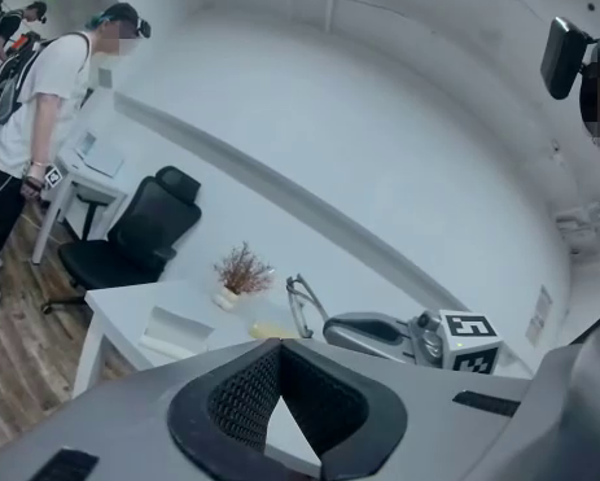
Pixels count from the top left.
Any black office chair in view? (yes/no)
yes
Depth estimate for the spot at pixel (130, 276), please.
about 35.3in
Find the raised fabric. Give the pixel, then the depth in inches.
I can't see the raised fabric here.
